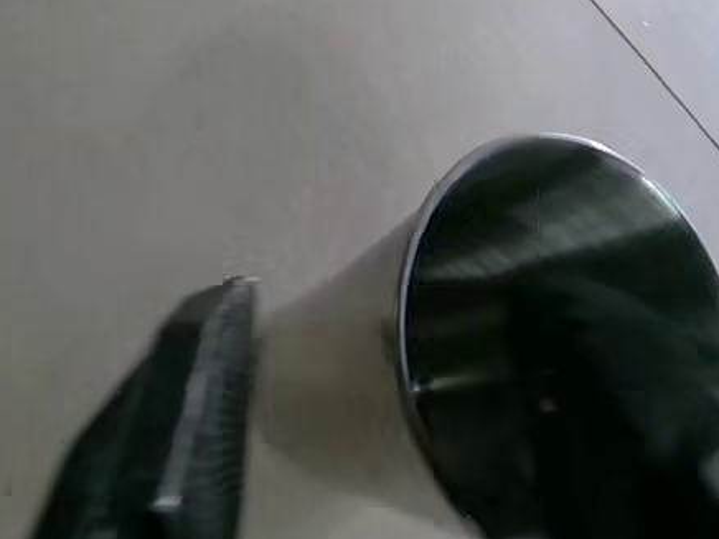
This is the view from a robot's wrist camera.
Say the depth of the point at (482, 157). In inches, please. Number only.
4
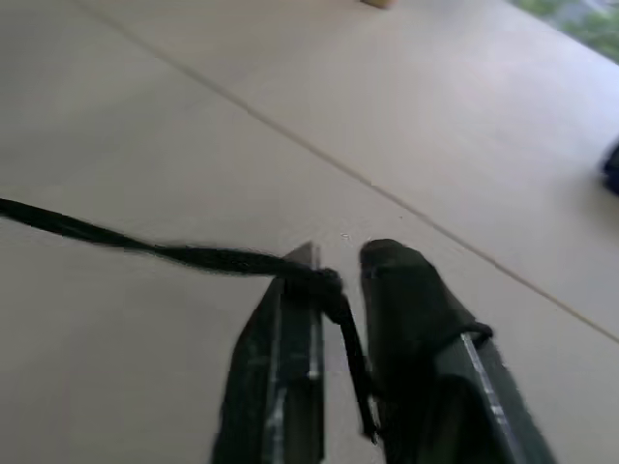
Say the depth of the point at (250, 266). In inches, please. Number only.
3
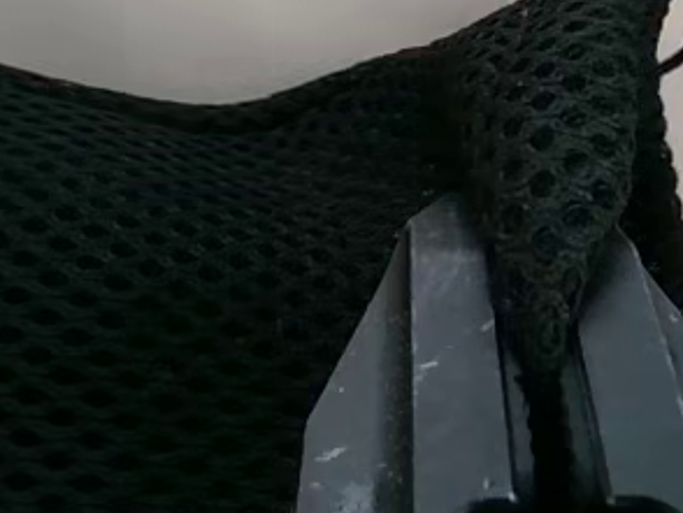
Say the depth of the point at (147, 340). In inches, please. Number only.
4
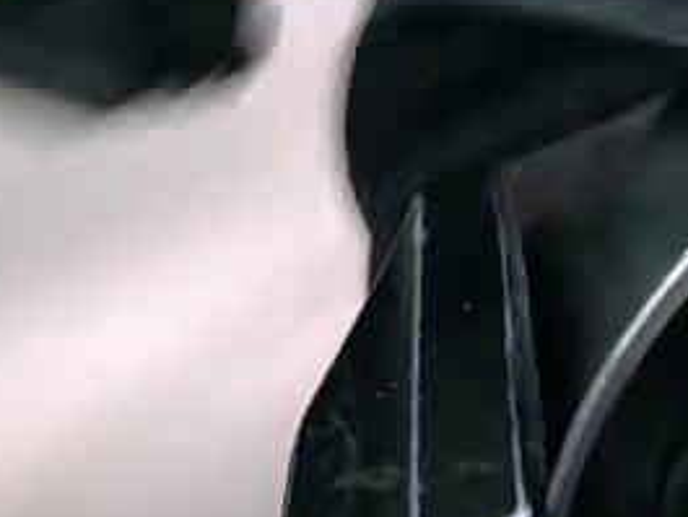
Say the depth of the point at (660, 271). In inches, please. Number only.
2
